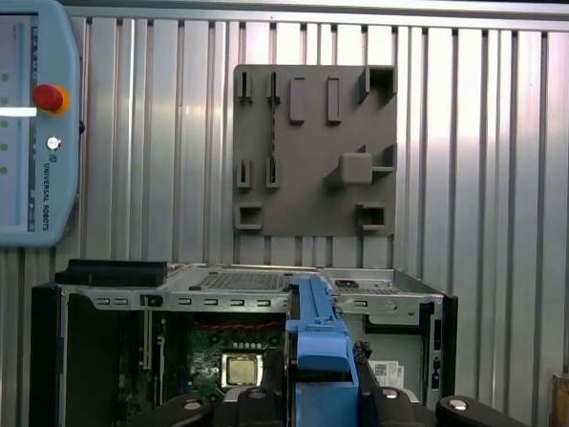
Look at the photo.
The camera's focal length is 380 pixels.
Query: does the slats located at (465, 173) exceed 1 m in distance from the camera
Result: no
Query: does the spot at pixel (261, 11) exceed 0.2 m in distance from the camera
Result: yes
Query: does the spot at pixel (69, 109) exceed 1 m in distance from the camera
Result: no
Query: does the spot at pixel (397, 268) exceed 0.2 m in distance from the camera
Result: yes
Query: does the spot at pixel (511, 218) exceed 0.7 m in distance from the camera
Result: no
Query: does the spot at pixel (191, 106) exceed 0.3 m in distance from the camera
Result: yes
